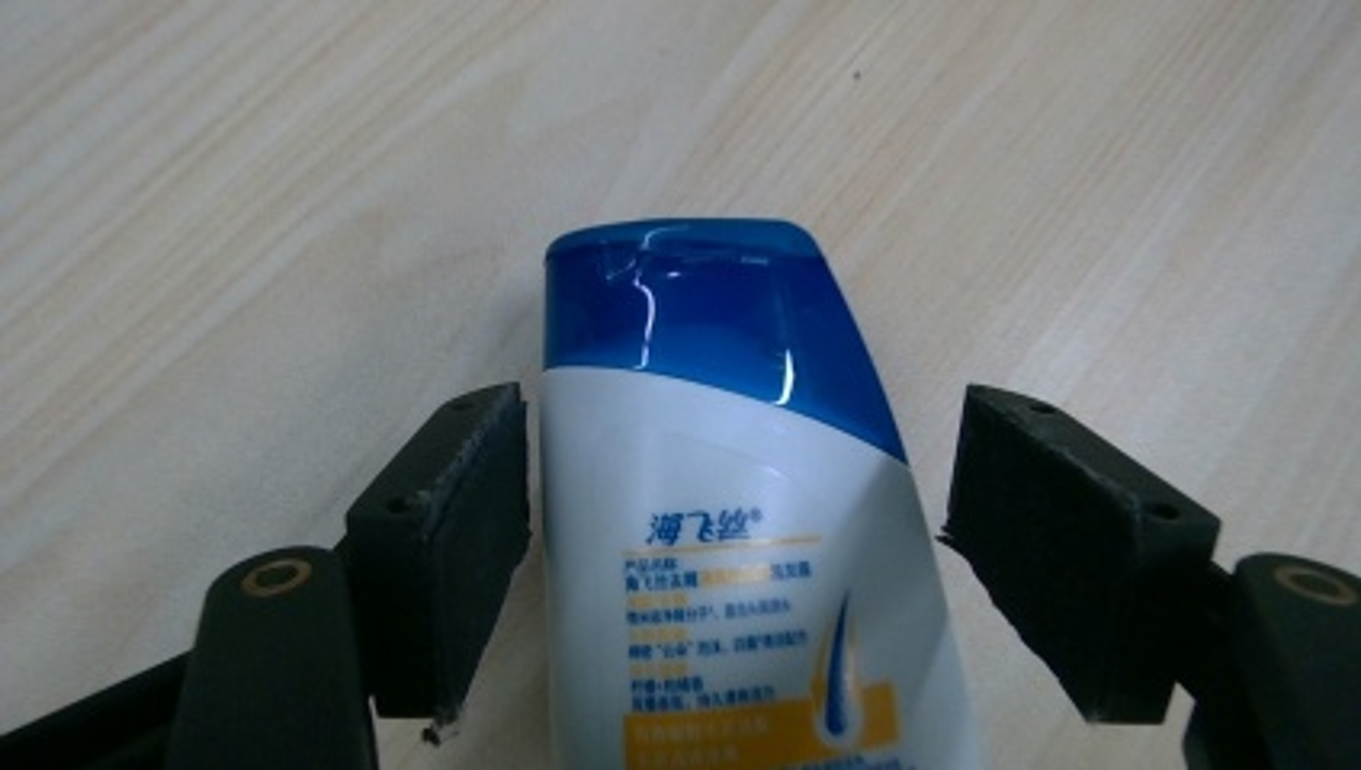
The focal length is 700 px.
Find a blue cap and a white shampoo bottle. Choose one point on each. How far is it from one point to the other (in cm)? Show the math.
Blue cap: at (704, 312), depth ≈ 9.4 cm
White shampoo bottle: at (730, 547), depth ≈ 8.7 cm
Difference across the image ≈ 3.0 cm
Depth difference = 9.4 - 8.7 = 0.7 cm
Distance = √(difference across the image² + depth difference²) = √(3.0² + 0.7²) = 3.1 cm
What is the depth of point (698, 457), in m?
0.089
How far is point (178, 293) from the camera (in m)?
0.124
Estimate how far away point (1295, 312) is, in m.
0.138
